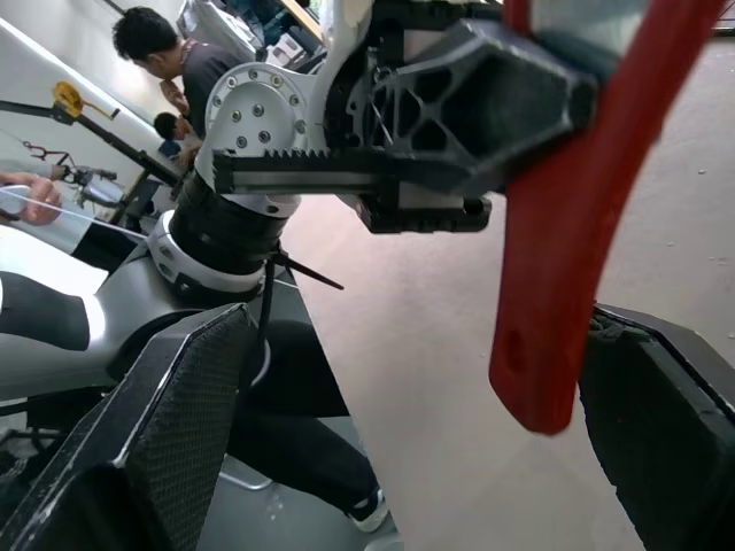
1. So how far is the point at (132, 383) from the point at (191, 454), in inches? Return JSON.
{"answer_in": 0.5}
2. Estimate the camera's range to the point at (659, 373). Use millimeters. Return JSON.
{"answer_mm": 65}
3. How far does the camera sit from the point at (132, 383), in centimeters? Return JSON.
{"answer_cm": 6.6}
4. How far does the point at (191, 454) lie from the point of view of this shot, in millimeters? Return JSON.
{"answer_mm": 68}
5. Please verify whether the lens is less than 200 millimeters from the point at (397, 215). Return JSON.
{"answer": true}
